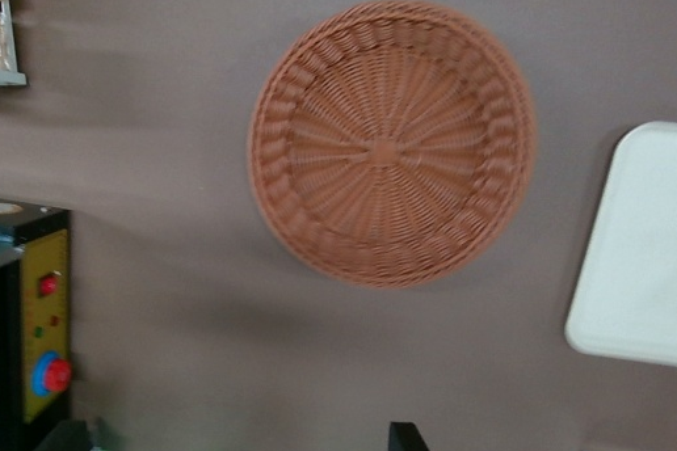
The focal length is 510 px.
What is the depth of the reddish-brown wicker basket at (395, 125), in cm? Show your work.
True span ≈ 29.0 cm
Opposite edges: (392, 1), (392, 286)
Span in pixels = 286 - 1 = 285 px
Depth = focal length * true span / span in pixels = 510 * 29.0 / 285 = 51.9 cm
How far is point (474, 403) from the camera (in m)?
0.653
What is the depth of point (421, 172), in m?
0.574
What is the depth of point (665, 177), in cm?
54.8
